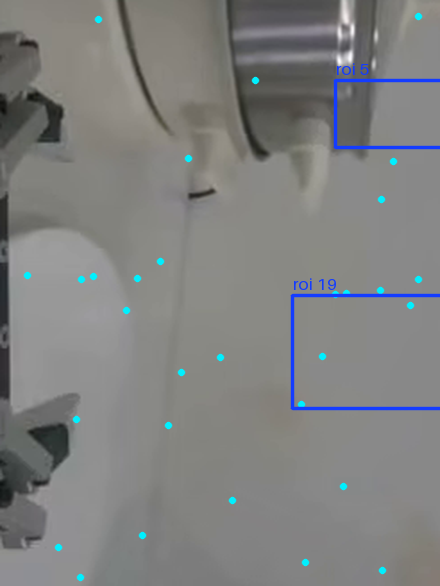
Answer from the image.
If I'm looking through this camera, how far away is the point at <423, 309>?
about 71.1 cm
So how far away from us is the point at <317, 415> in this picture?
about 72.9 cm
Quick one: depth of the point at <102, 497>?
about 51.6 cm
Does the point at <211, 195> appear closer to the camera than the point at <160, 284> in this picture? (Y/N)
N
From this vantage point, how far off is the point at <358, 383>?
about 72.2 cm
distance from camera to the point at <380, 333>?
about 72.0 cm
